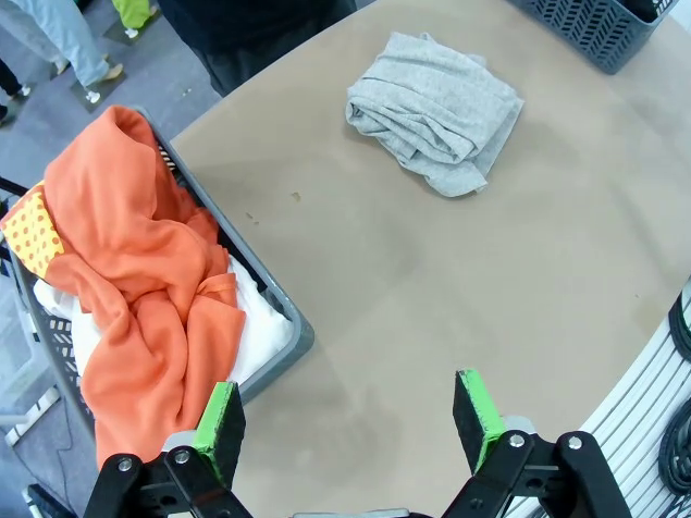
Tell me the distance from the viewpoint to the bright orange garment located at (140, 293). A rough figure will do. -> Looks like 0.29 m.
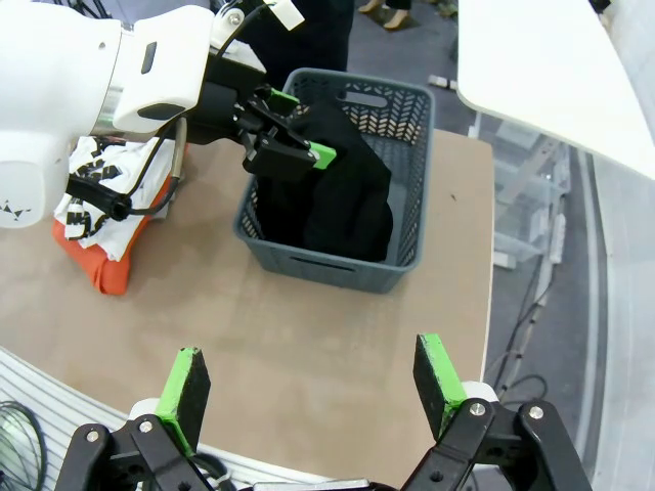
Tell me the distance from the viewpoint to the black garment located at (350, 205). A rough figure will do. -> Looks like 0.43 m.
